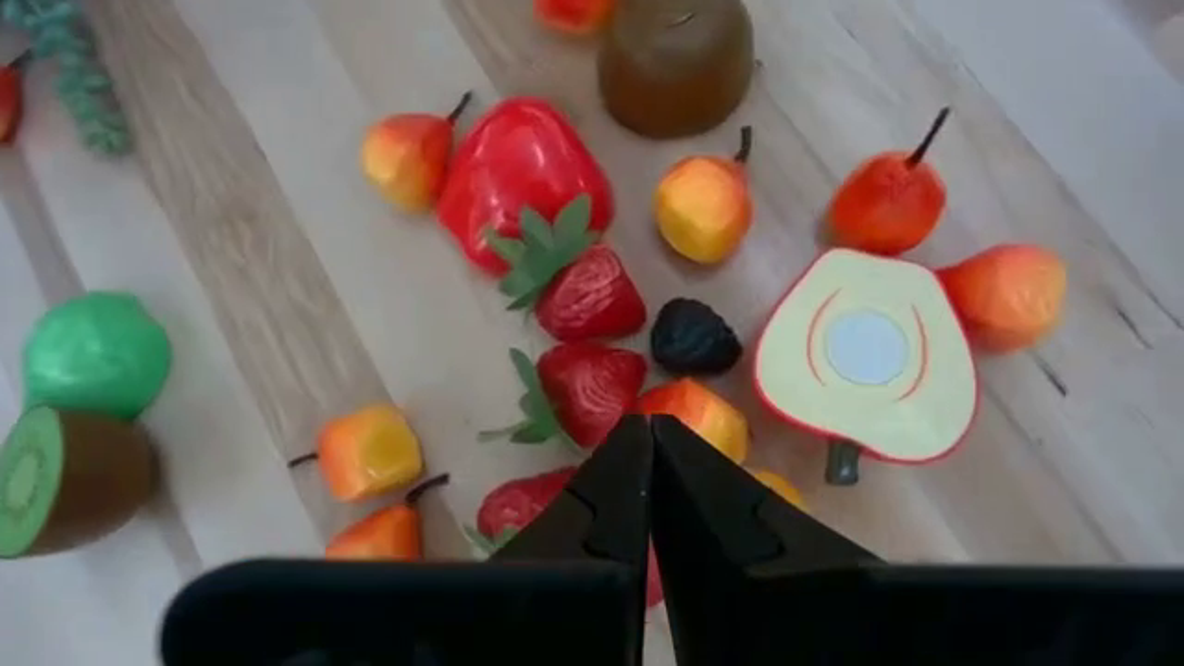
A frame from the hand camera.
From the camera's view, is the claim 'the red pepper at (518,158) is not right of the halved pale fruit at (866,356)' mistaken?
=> no
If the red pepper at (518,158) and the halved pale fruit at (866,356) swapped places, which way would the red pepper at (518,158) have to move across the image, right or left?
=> right
